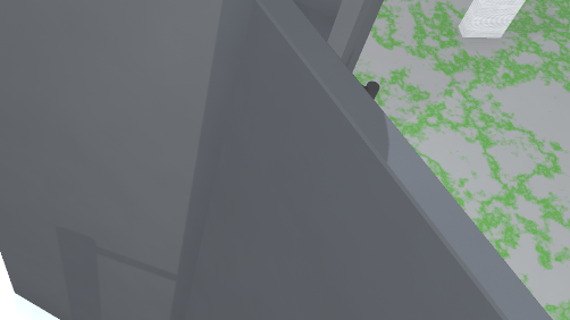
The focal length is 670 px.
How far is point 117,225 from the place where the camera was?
0.50 meters

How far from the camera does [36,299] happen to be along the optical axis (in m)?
0.75

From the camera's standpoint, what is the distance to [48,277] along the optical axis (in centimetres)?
66.9

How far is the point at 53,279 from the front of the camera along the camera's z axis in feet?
2.19

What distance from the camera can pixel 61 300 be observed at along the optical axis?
706 mm

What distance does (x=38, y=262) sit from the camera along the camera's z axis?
0.65m

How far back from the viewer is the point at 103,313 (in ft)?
2.21

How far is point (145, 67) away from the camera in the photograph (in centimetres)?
33.6
